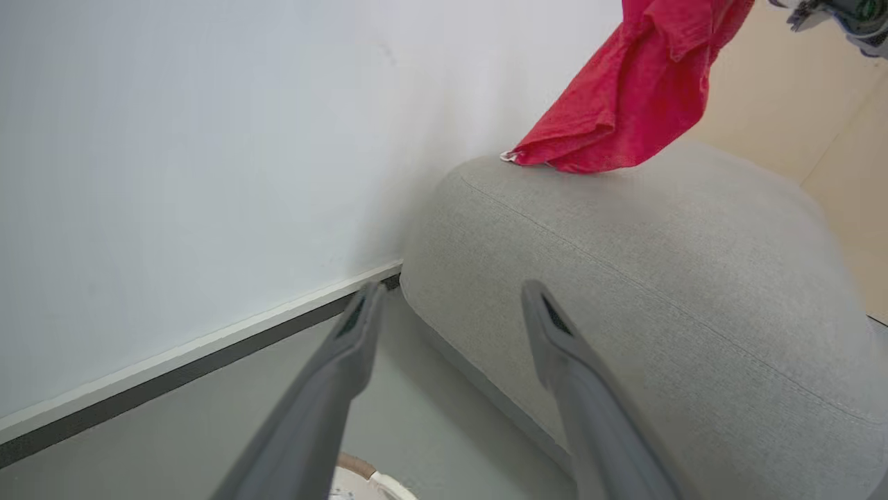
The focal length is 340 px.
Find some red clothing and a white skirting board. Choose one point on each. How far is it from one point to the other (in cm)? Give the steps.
Red clothing: at (630, 103), depth ≈ 39.9 cm
White skirting board: at (97, 387), depth ≈ 38.0 cm
Difference in the image plane ≈ 71.9 cm
Depth difference = 39.9 − 38.0 = 1.9 cm
Distance = √(difference in the image plane² + depth difference²) = √(71.9² + 1.9²) = 71.9 cm
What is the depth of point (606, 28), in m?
0.790
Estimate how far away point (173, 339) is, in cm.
43.4
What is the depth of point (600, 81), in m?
0.396
